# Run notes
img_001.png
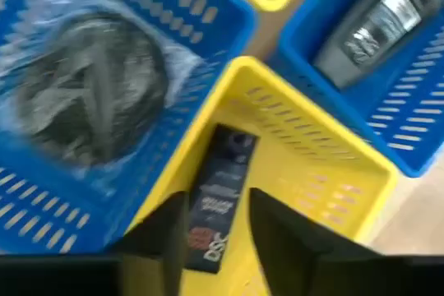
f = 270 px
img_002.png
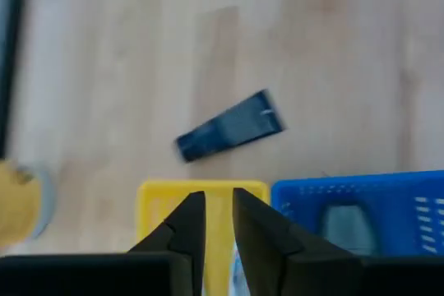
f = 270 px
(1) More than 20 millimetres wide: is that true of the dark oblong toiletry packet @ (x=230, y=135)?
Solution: yes
